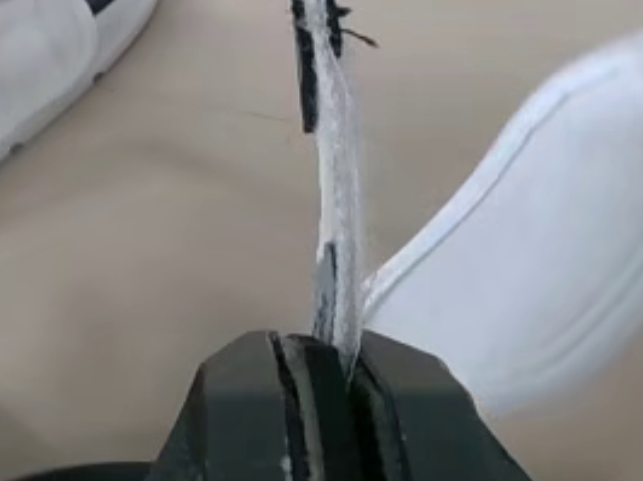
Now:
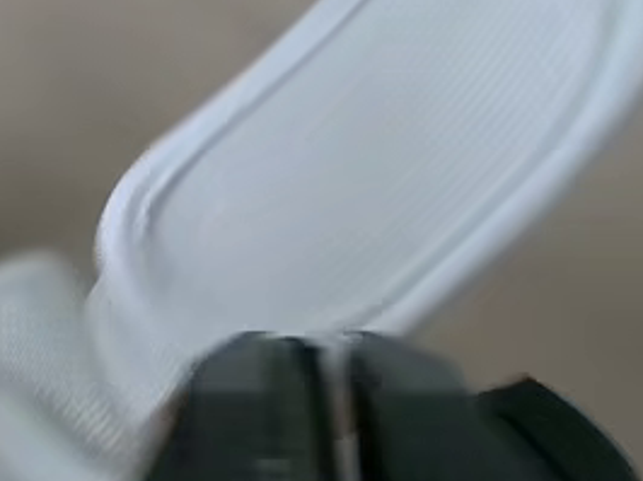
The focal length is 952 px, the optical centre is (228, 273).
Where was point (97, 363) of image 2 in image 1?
hidden
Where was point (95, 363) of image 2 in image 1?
hidden
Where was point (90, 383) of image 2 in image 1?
out of view
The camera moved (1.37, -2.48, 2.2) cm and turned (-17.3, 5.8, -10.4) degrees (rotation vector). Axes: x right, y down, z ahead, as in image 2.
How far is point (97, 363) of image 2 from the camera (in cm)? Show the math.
Same point in image 1: hidden, so can't triangulate
Estimated depth ~ 13.0 cm
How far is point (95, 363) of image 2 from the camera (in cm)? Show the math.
Same point in image 1: hidden, so can't triangulate
Estimated depth ~ 13.0 cm
